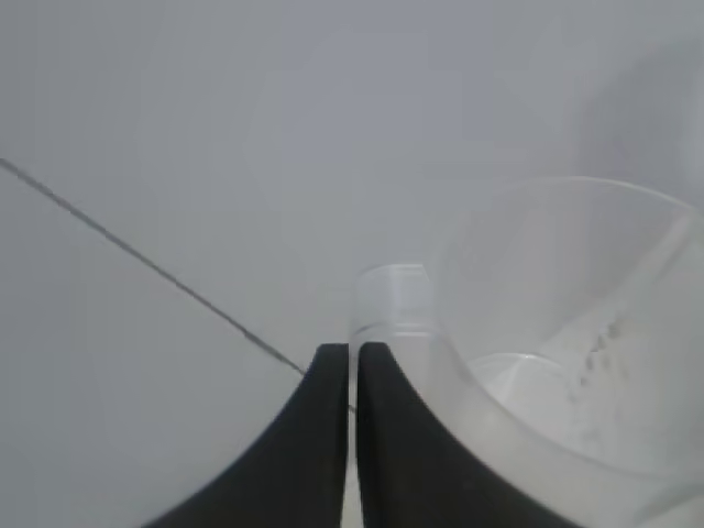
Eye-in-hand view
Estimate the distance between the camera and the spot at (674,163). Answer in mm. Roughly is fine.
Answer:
449 mm
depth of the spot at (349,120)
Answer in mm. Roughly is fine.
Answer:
365 mm
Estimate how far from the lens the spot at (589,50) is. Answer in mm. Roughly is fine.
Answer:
379 mm
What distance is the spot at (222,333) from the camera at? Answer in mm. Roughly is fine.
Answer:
402 mm
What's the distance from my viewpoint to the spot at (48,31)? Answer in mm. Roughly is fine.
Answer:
396 mm
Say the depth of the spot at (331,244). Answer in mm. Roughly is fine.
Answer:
393 mm
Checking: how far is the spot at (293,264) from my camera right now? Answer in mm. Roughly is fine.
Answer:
393 mm
